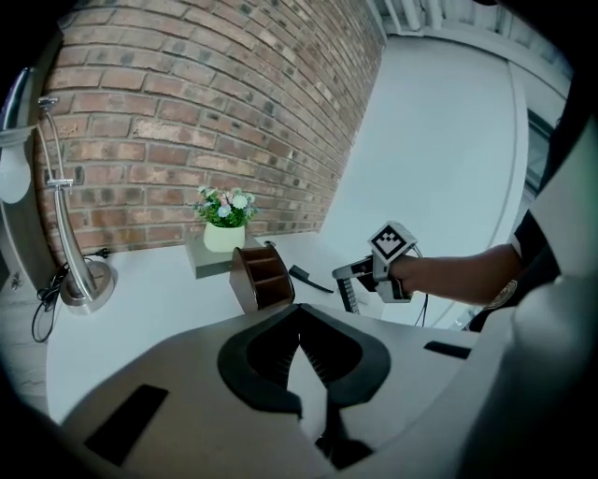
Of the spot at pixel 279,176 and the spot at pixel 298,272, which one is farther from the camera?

the spot at pixel 279,176

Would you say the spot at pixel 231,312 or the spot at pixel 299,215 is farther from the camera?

the spot at pixel 299,215

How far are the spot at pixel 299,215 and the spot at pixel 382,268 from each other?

62.7 cm

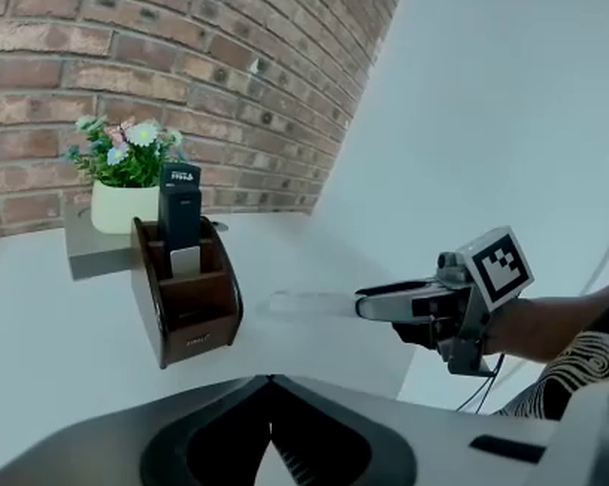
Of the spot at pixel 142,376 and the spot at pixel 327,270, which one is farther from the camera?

the spot at pixel 327,270

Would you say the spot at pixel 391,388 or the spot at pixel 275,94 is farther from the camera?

the spot at pixel 275,94

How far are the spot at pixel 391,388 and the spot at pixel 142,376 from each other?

36.7 cm

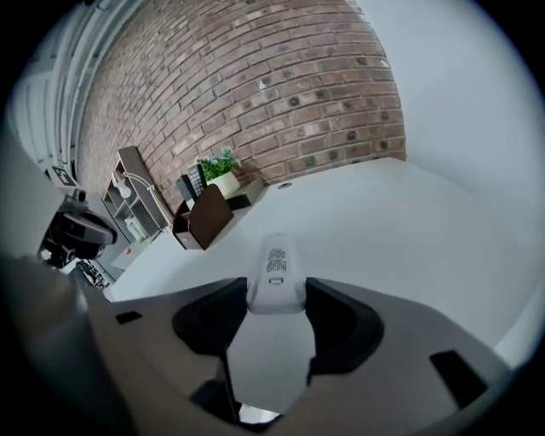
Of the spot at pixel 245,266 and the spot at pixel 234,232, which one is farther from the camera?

the spot at pixel 234,232

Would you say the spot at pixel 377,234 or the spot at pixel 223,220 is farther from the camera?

the spot at pixel 223,220

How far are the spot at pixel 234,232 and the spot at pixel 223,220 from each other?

7.3 cm

